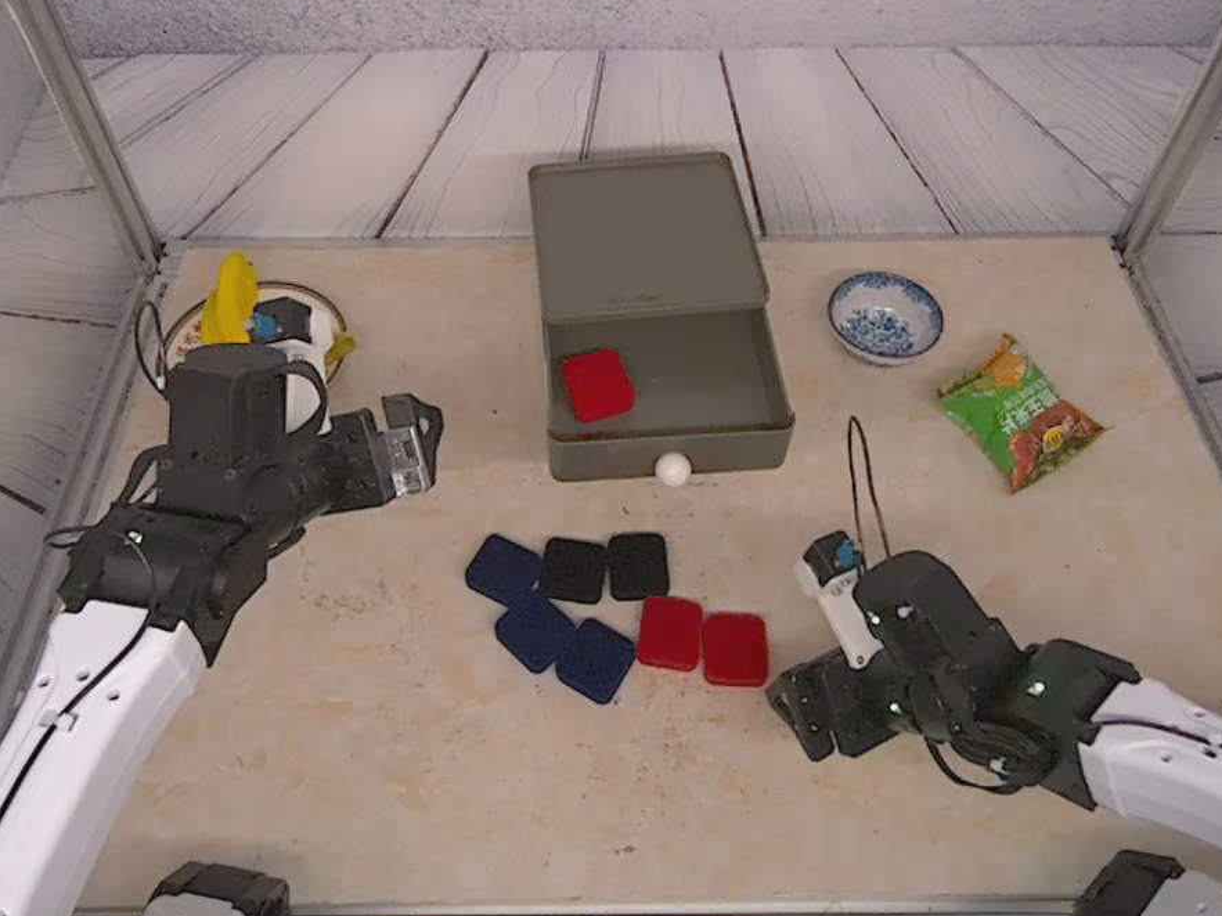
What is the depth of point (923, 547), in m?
0.99
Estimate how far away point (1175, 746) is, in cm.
54.4
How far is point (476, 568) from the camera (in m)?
0.96
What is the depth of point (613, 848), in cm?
81.4
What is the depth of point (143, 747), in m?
0.49
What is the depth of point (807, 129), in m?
1.16
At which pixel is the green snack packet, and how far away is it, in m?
(1009, 406), 1.012 m
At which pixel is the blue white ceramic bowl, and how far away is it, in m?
(887, 321), 1.138 m
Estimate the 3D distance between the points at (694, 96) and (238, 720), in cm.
74.5
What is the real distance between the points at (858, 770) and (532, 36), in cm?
74.6
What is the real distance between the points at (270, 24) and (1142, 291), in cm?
103.6
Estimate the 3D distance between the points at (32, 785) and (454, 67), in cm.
80.4
